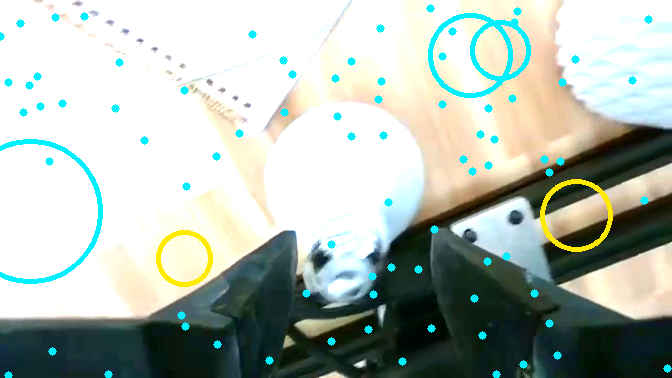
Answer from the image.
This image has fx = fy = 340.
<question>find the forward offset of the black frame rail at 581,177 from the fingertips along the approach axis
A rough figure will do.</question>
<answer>10cm</answer>
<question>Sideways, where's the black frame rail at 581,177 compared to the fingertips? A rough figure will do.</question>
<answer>right: 14cm</answer>
